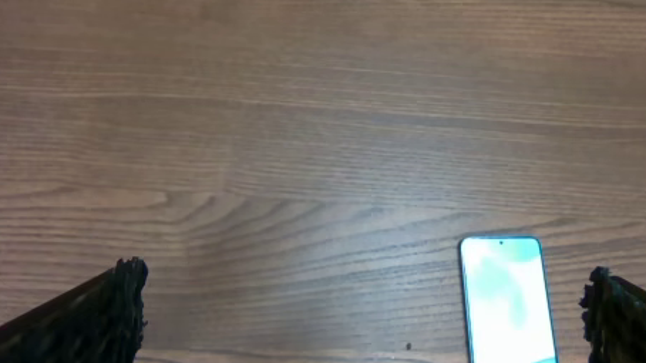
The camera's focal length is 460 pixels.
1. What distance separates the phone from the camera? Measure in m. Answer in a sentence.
The camera is 0.402 m from the phone.
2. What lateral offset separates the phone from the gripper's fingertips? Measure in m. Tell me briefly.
0.116 m to the right, more or less.
